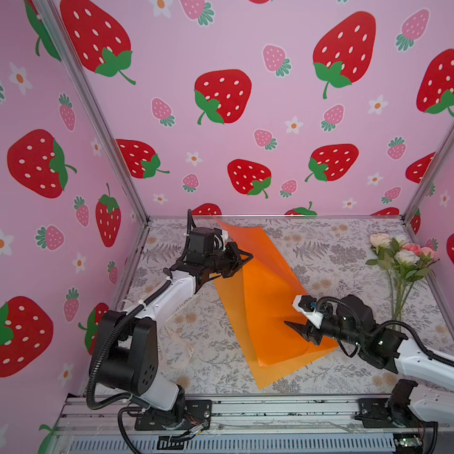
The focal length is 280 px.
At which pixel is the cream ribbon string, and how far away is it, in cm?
(192, 349), 86.1 cm
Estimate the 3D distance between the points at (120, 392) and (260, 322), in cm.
45.4
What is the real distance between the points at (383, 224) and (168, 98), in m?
0.983
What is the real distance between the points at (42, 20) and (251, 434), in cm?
119.0
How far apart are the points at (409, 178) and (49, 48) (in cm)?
125.8
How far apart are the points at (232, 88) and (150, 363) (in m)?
0.804
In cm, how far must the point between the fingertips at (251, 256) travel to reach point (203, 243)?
21.1
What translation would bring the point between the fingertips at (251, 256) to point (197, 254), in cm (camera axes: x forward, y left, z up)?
-17.1, 13.1, 1.2
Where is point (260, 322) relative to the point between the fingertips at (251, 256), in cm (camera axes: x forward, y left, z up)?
4.7, -2.9, -22.4
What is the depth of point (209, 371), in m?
0.832
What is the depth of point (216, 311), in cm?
95.3
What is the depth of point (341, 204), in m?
1.237
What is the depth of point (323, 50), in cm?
78.9
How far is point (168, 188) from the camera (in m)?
1.150
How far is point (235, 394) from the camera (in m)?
0.795
